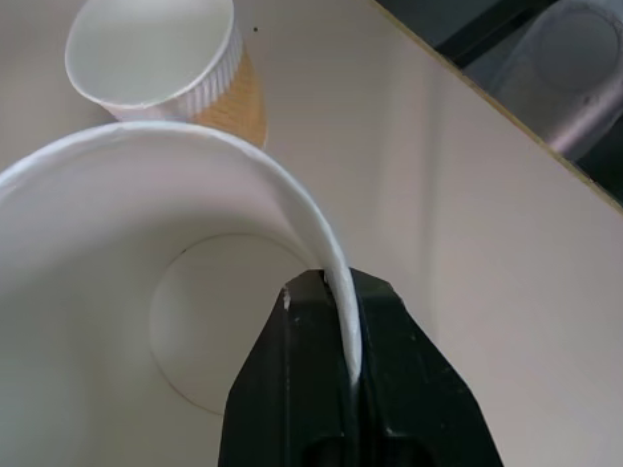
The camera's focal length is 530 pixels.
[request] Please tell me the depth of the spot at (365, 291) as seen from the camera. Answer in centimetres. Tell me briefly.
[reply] Depth: 7.6 centimetres.
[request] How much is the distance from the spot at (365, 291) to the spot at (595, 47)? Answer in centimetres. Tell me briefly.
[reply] About 40.0 centimetres, straight-line.
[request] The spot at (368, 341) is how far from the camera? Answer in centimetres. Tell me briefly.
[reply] Depth: 6.9 centimetres.
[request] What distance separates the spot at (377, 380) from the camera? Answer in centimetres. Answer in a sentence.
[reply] Its depth is about 6.4 centimetres.
